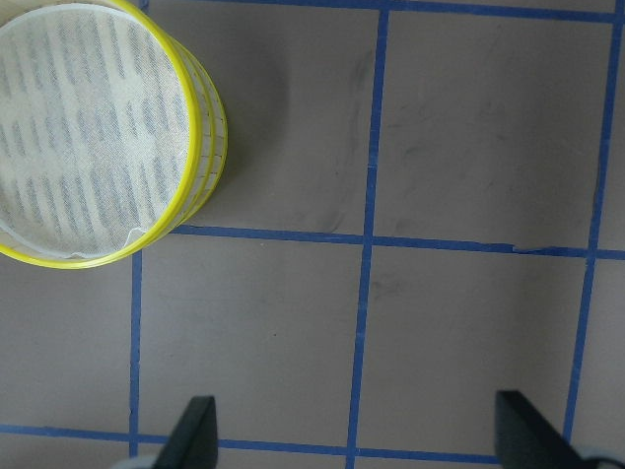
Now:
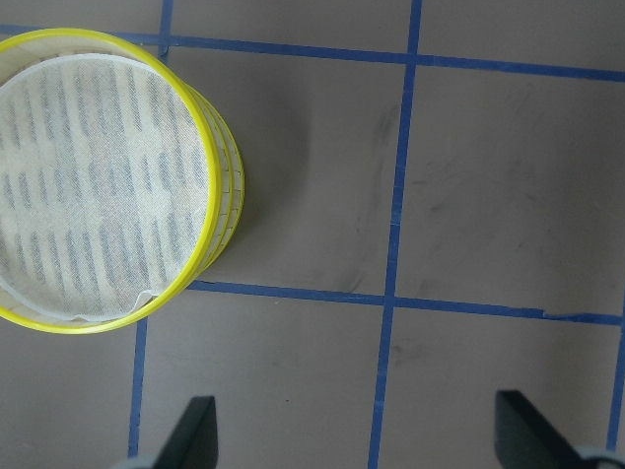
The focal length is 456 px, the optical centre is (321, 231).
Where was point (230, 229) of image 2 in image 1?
[214, 174]
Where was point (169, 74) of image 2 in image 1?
[146, 20]
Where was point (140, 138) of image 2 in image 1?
[124, 85]
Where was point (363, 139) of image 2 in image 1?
[339, 85]
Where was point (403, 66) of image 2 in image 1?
[377, 11]
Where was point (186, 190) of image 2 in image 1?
[170, 134]
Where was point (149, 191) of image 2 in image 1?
[134, 136]
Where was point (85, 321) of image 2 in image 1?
[81, 258]
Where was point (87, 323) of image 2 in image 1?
[82, 259]
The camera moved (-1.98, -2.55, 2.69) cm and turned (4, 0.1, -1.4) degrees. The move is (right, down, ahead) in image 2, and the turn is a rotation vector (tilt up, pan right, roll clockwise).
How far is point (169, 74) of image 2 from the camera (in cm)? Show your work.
Same point in image 1: (146, 20)
Lens distortion: small
With the camera's turn undone = (146, 20) rotated by (-4, -0.1, 1.4) degrees = (155, 53)
Parallax in y = 53 - 74 = -21 px
Pixels from centre = 53 - 231 = -178 px
Depth = (focal length * move down - pixels from centre * move ahead) / parallax = (456 * (-2.55) - (-178) * 2.69) / (-21) = (-1162.8 - (-478.82)) / (-21) = -683.98 / (-21) = 32.6 cm
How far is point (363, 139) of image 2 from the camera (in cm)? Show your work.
Same point in image 1: (339, 85)
Lens distortion: small
With the camera's turn undone = (339, 85) rotated by (-4, -0.1, 1.4) degrees = (341, 120)
Parallax in x = 341 - 363 = -22 px
Pixels from centre = 341 - 321 = 20 px
Depth = (focal length * move right - pixels from centre * move ahead) / parallax = (456 * (-1.98) - 20 * 2.69) / (-22) = (-902.88 - 53.8) / (-22) = -956.68 / (-22) = 43.5 cm
